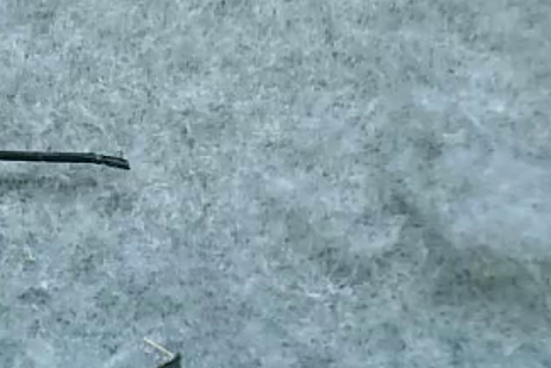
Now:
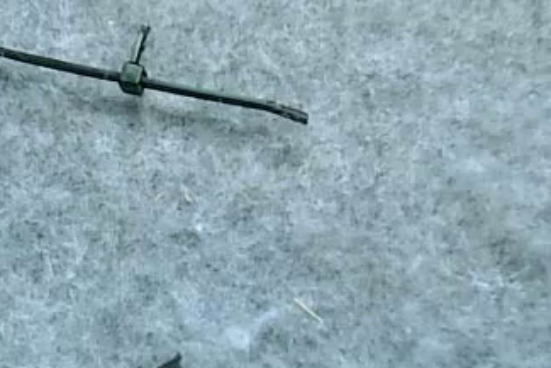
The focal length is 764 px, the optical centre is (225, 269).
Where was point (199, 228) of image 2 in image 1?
[45, 284]
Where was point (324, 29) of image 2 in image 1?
[137, 75]
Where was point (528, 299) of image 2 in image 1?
[359, 301]
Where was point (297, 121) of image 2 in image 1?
[120, 168]
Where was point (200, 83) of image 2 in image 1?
[29, 146]
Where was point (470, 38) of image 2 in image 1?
[271, 62]
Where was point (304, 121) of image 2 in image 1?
[126, 167]
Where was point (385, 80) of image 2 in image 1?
[200, 115]
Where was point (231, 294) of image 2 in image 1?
[84, 343]
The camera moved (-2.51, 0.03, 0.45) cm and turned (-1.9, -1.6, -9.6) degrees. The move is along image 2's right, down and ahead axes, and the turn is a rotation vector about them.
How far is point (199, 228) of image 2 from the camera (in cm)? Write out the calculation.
Match in image 1: (45, 284)
Lens distortion: small
With the camera's turn undone = (45, 284) rotated by (1.9, 1.6, 9.6) degrees = (69, 230)
Parallax in x = 69 - 199 = -130 px
Pixels from centre = 69 - 225 = -156 px
Depth = (focal length * move right - pixels from centre * move ahead) / parallax = (764 * (-2.51) - (-156) * 0.45) / (-130) = (-1917.64 - (-70.2)) / (-130) = -1847.44 / (-130) = 14.2 cm
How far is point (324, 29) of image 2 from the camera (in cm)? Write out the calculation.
Match in image 1: (137, 75)
Lens distortion: small
With the camera's turn undone = (137, 75) rotated by (1.9, 1.6, 9.6) degrees = (194, 38)
Parallax in x = 194 - 324 = -130 px
Pixels from centre = 194 - 225 = -31 px
Depth = (focal length * move right - pixels from centre * move ahead) / parallax = (764 * (-2.51) - (-31) * 0.45) / (-130) = (-1917.64 - (-13.95)) / (-130) = -1903.69 / (-130) = 14.6 cm
